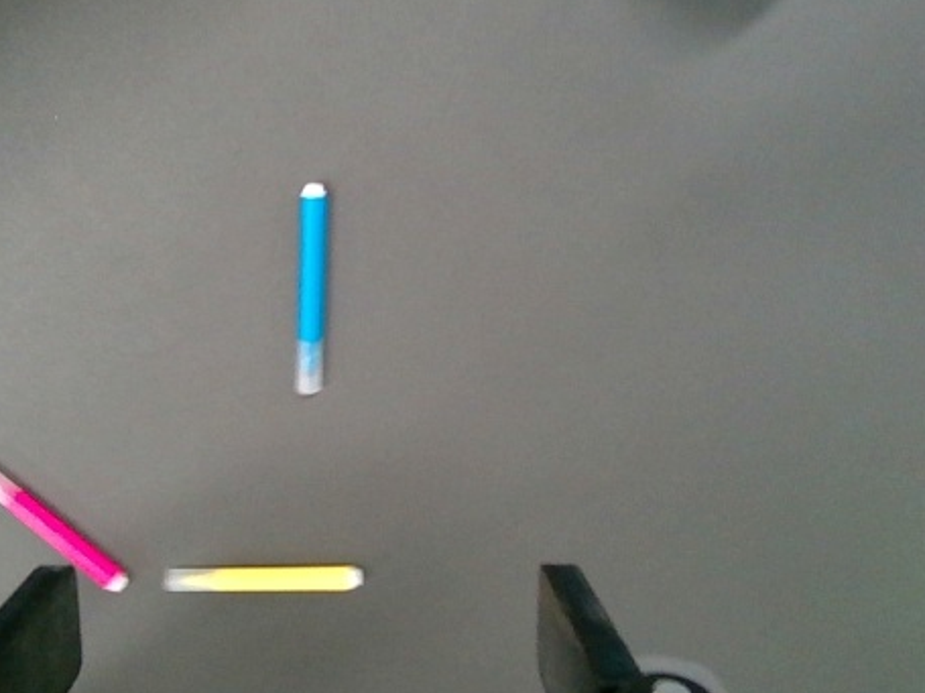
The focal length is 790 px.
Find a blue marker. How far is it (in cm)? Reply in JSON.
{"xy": [314, 210], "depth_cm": 48.1}
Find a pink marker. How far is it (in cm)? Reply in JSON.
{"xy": [29, 511], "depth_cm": 53.9}
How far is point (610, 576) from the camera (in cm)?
53.9
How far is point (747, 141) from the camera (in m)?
0.472
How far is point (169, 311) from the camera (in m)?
0.511
